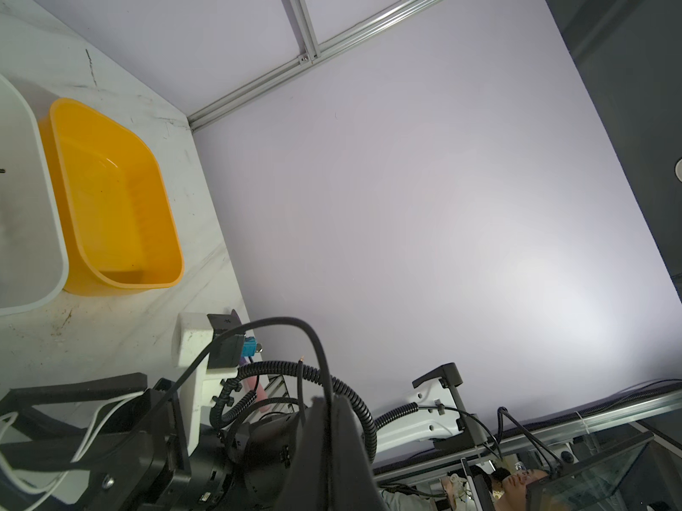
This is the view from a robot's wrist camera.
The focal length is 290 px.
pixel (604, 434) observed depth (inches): 26.0
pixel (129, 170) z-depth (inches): 18.5
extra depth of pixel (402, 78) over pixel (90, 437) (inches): 22.3
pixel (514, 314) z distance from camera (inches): 27.6
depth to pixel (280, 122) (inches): 31.5
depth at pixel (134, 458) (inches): 6.8
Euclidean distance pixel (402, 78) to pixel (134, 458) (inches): 33.3
